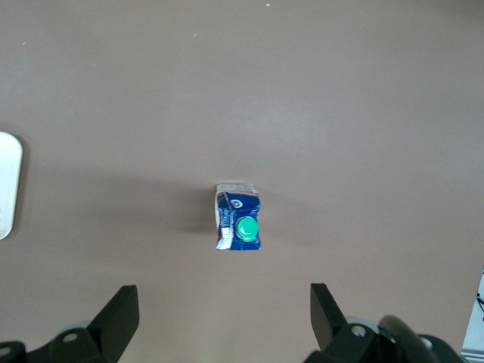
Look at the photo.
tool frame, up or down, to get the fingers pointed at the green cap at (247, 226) You'd move down.
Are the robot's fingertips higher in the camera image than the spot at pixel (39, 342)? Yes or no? Yes.
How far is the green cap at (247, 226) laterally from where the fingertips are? About 19 mm right, I think.
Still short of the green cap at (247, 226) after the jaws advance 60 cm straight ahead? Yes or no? no
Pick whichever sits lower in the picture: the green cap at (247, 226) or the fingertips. In the picture, the fingertips appear lower than the green cap at (247, 226).
